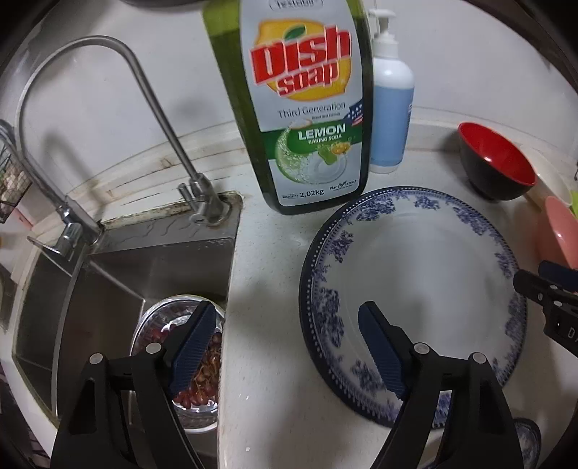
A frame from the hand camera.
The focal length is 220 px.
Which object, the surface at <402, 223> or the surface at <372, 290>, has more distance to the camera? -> the surface at <402, 223>
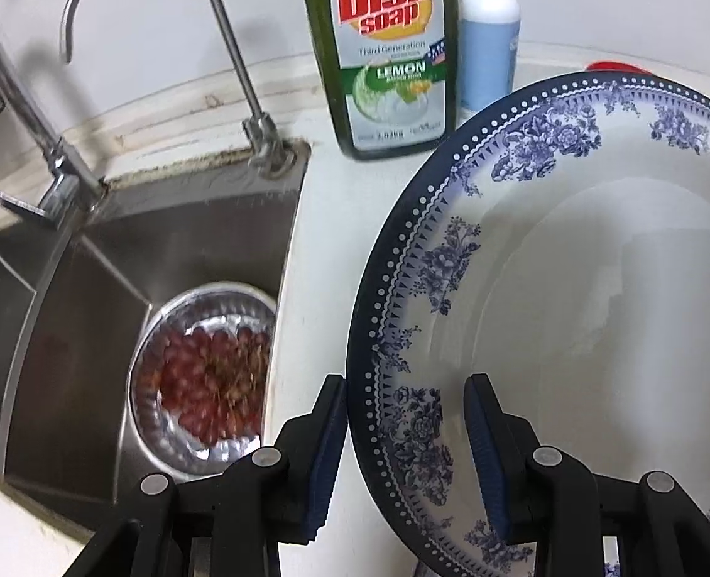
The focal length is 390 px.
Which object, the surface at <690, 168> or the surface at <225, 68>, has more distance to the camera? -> the surface at <225, 68>
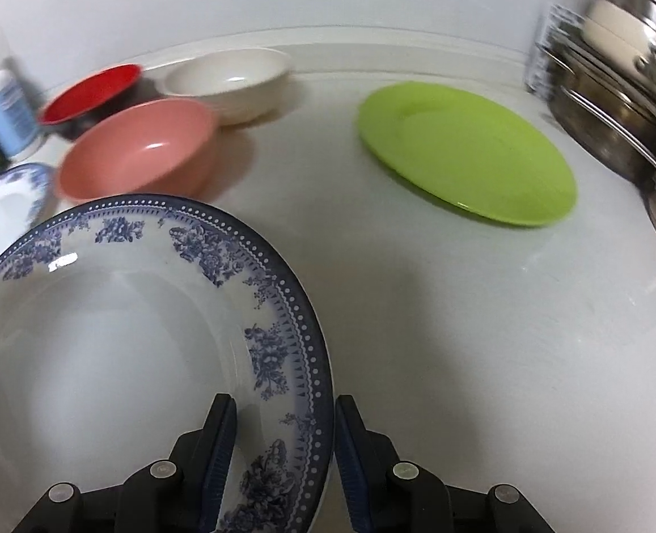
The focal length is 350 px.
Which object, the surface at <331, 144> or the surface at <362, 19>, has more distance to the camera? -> the surface at <362, 19>
